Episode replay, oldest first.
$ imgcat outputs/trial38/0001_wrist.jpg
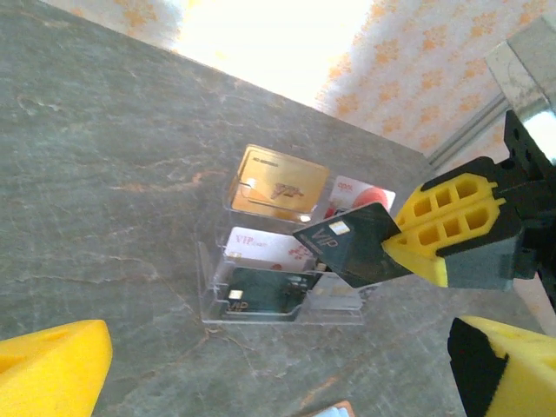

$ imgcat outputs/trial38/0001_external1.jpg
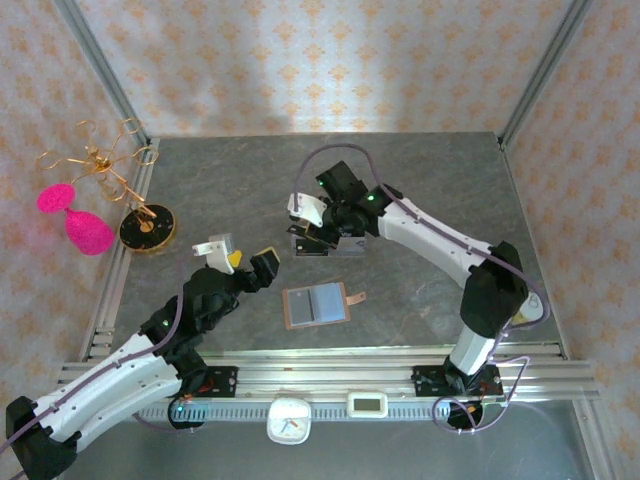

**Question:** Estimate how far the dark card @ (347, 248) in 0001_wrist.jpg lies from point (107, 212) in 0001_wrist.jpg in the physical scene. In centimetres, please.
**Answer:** Straight line: 22.5 cm.

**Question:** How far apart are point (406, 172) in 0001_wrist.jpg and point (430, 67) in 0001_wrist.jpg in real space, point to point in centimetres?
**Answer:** ~22.1 cm

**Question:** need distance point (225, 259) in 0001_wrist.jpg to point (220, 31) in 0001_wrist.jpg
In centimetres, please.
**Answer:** My estimate is 43.1 cm.

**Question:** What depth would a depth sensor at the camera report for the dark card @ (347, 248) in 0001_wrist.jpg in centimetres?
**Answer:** Estimated at 20.9 cm.

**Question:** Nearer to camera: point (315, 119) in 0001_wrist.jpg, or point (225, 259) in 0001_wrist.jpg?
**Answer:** Pretty sure it's point (225, 259) in 0001_wrist.jpg.

